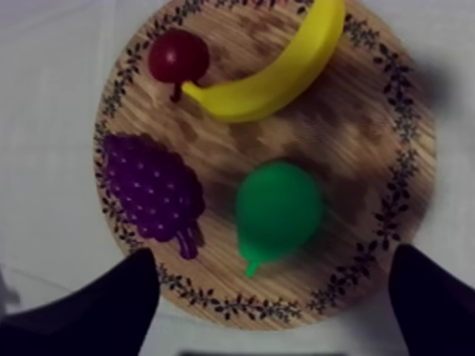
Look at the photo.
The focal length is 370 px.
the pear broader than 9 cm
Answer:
No
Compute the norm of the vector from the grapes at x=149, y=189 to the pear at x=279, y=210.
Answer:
10.4 cm
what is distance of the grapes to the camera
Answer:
26.9 cm
